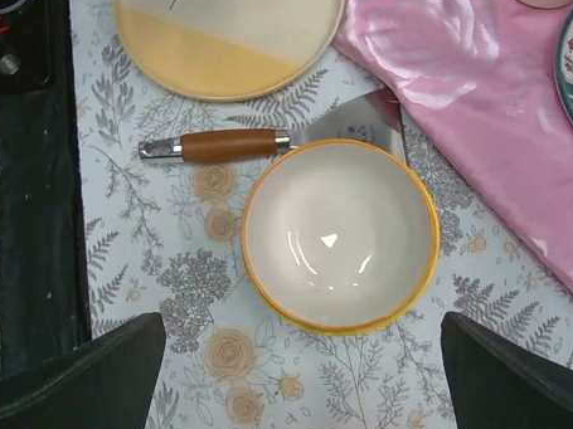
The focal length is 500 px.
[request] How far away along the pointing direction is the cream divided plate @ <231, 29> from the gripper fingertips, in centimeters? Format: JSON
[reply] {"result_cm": 35.7}
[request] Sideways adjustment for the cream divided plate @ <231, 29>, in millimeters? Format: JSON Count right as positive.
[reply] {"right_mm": -66}
